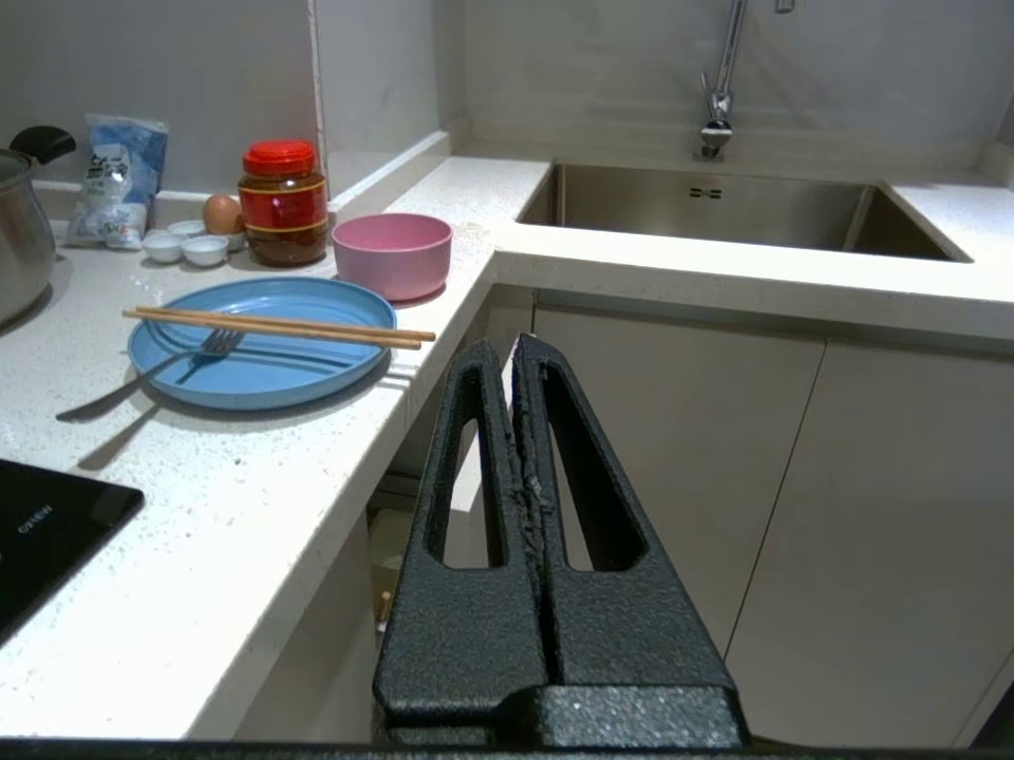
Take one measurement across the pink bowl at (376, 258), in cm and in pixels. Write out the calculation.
Physical size: about 10.5 cm
Endpoints: (335, 258), (450, 258)
Size in pixels = 450 - 335 = 115 px
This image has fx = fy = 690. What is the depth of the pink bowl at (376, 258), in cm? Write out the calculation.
Depth = focal length * physical size / size in pixels = 690 * 10.5 / 115 = 63.0 cm
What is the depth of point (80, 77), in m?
0.756
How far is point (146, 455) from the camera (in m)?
0.432
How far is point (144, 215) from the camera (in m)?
0.778
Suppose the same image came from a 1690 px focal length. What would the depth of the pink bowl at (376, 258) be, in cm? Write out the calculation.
Depth = focal length * physical size / size in pixels = 1690 * 10.5 / 115 = 154.3 cm
